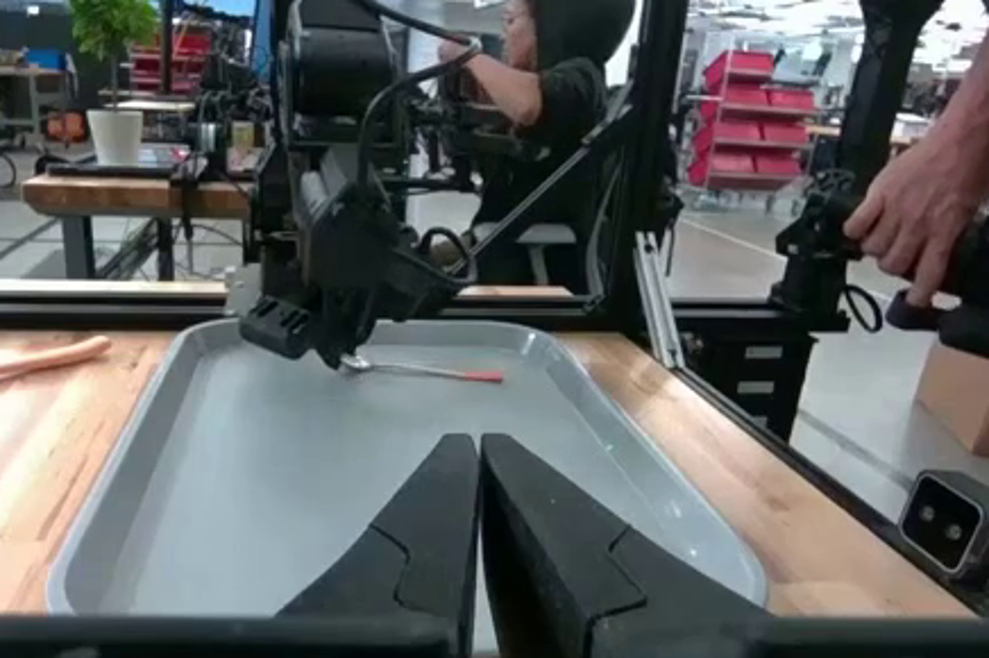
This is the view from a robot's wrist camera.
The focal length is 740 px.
Q1. Could you tell me how far to the left or right the tray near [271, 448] is from the fingers? Round it.
A1. 11 cm to the left to line up with the tray.

